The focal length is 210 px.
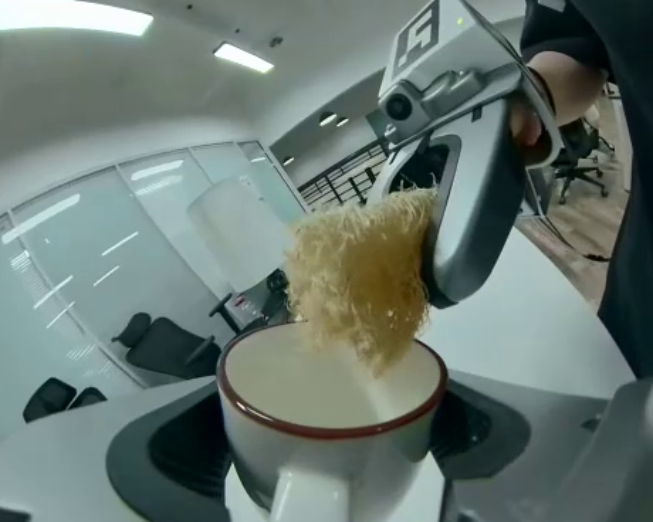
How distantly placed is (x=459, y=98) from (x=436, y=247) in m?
0.092

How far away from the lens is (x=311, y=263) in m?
0.064

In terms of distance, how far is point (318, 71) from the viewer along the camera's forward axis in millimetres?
3331

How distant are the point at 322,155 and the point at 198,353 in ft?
16.987

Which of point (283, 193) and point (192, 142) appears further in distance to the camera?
point (283, 193)

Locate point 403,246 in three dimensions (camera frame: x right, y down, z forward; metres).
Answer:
(0.026, -0.005, 0.069)

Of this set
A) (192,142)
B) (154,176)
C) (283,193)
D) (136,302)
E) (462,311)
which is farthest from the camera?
(283,193)

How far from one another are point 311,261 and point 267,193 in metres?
3.892

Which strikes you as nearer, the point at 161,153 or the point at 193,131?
the point at 161,153

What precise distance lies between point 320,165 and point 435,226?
5.644m

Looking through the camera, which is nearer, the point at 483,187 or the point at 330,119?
the point at 483,187

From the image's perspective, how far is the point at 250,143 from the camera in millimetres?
3739

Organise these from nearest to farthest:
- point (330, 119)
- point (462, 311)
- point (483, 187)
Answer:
point (483, 187) < point (462, 311) < point (330, 119)

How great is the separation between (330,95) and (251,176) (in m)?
2.209

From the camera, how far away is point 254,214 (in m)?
0.347

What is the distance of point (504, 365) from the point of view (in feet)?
0.715

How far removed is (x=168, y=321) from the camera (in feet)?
4.603

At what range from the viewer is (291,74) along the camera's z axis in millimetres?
3394

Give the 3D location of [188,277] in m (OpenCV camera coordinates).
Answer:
(-1.360, 0.153, 1.887)

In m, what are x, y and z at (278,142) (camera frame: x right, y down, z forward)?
(-1.076, -2.721, 4.513)

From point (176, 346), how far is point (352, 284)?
1.676 meters

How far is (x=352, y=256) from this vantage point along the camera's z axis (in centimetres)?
6.2

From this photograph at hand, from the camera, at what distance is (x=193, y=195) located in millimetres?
2274
